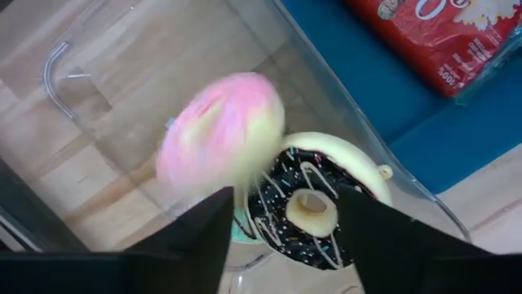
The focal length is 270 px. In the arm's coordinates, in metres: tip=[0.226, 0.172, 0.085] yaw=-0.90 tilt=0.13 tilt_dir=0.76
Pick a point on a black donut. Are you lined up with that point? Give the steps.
Black donut: at (306, 213)
Where the gripper would land: (283, 174)
Offset right in the image ≈ 0.014 m
Offset up in the image ≈ -0.025 m
Image right, in the arm's axes = (cos(yaw), sin(yaw)) = (cos(-0.90), sin(-0.90)) = (0.622, -0.783)
Image up, in the arm's axes = (-sin(yaw), cos(yaw)) = (0.783, 0.622)
Move = offset right × image right + offset up × image up = 0.014 × (0.622, -0.783) + (-0.025) × (0.783, 0.622) = (-0.011, -0.027) m
Goal = tip + move = (0.226, 0.172) + (-0.011, -0.027) = (0.215, 0.145) m
Length of the move = √((-0.011)² + (-0.027)²) = 0.029 m
Lined up (within 0.02 m)? 0.029 ≥ 0.02, so no
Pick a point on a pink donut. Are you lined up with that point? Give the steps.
Pink donut: at (220, 134)
Where the gripper would land: (283, 174)
Offset right in the image ≈ -0.030 m
Offset up in the image ≈ 0.023 m
Image right, in the arm's axes = (cos(yaw), sin(yaw)) = (cos(-0.90), sin(-0.90)) = (0.622, -0.783)
Image up, in the arm's axes = (-sin(yaw), cos(yaw)) = (0.783, 0.622)
Move = offset right × image right + offset up × image up = -0.030 × (0.622, -0.783) + 0.023 × (0.783, 0.622) = (-0.001, 0.038) m
Goal = tip + move = (0.226, 0.172) + (-0.001, 0.038) = (0.225, 0.210) m
Length of the move = √((-0.001)² + 0.038²) = 0.038 m
Lined up (within 0.02 m)? 0.038 ≥ 0.02, so no
